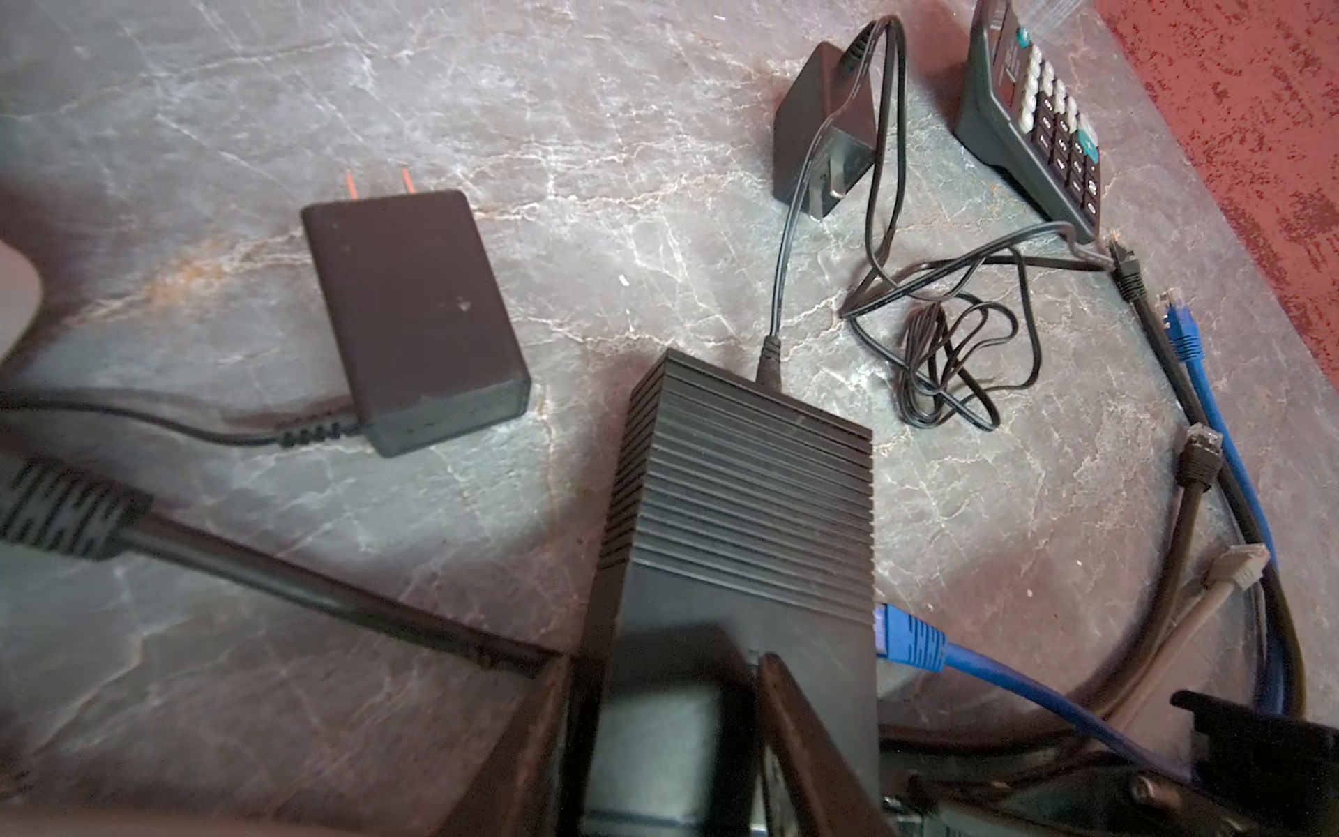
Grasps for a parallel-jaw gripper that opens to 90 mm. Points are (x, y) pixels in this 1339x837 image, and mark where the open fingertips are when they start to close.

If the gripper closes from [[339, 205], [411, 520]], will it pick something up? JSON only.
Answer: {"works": true}

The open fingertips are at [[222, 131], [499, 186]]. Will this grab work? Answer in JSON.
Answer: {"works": false, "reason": "misses"}

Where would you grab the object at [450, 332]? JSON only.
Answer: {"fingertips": [[298, 224], [377, 511]]}

